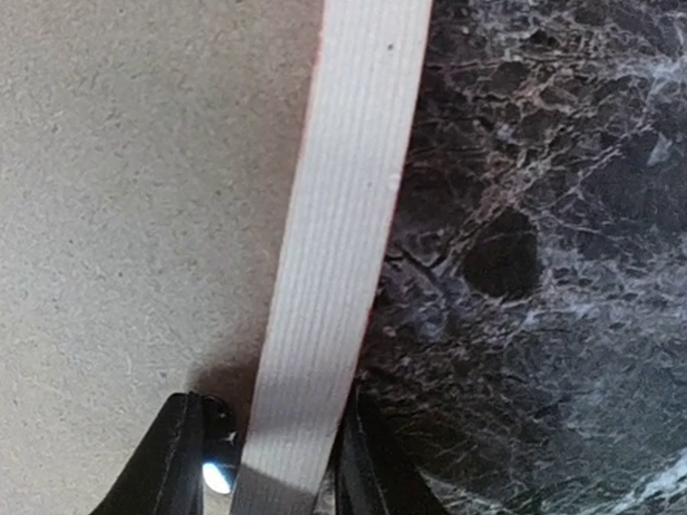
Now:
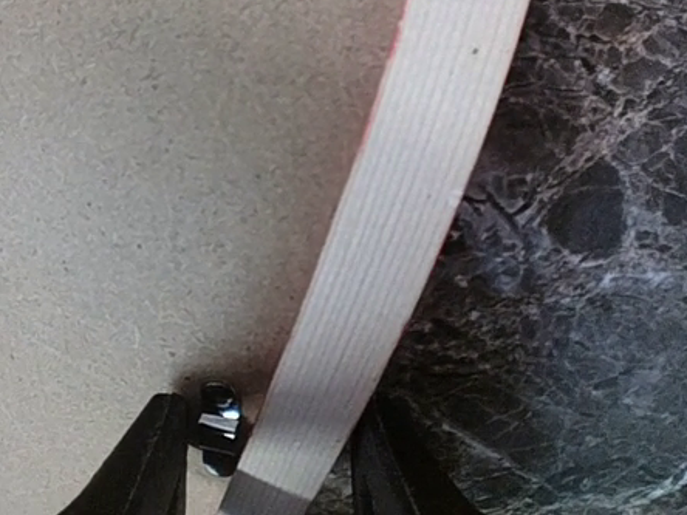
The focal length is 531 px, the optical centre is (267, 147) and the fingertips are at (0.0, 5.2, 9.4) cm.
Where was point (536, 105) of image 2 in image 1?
[439, 167]
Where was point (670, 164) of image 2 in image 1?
[580, 204]
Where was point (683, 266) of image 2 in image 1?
[606, 296]
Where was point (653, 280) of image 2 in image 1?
[578, 312]
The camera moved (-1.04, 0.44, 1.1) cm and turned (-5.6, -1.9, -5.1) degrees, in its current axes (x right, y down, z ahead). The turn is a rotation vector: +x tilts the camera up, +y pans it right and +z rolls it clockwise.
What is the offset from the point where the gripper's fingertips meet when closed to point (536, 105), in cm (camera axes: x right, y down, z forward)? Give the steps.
In image 1: (439, 167)
Lens distortion: too large to triangulate
Depth ≈ 8.0 cm
Right of the camera ≈ 4.4 cm
Down from the camera ≈ -0.7 cm
Offset = (right, down, depth) − fingertips = (4.4, -0.7, 8.0) − (0.0, 5.2, 9.4) = (4.4, -5.9, -1.4) cm
Between the fingers? no
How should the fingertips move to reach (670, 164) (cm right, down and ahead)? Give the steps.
In image 1: (580, 204)
Lens distortion: too large to triangulate
Depth ≈ 7.4 cm
Right of the camera ≈ 7.0 cm
Down from the camera ≈ 0.3 cm
Offset = (right, down, depth) − fingertips = (7.0, 0.3, 7.4) − (0.0, 5.2, 9.4) = (7.0, -4.9, -2.0) cm
Between the fingers? no
